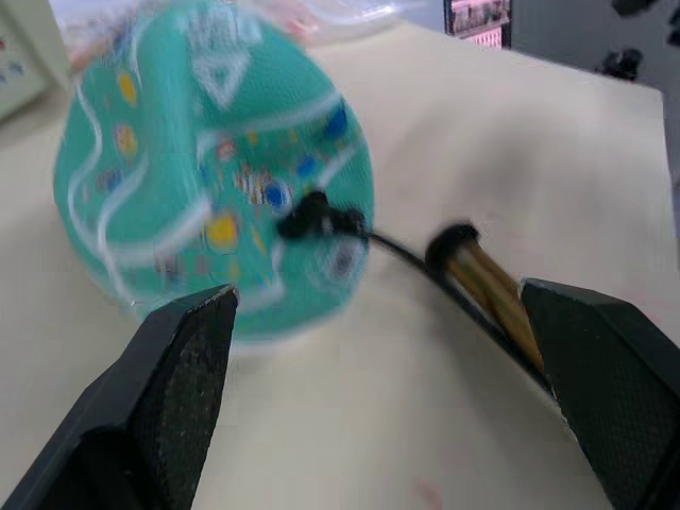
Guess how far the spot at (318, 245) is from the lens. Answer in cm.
22.2 cm from the camera.
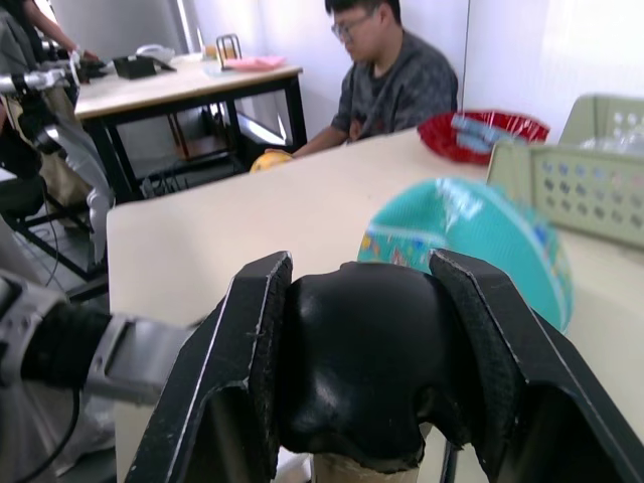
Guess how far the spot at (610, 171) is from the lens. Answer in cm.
43.0 cm from the camera.
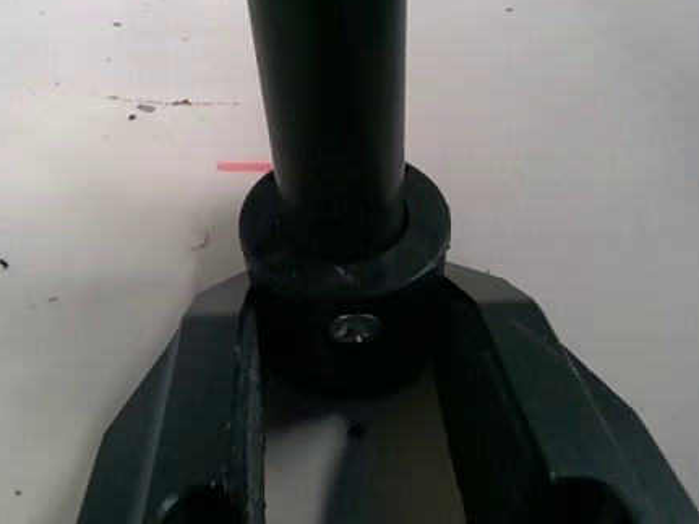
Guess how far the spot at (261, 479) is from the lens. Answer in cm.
7.7 cm from the camera.
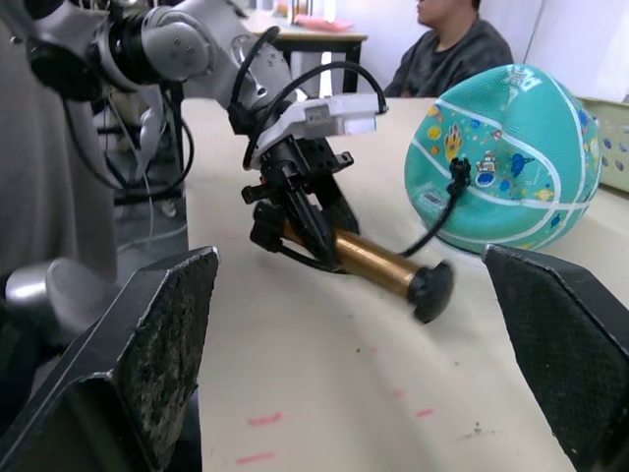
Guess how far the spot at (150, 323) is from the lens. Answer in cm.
6.4 cm from the camera.
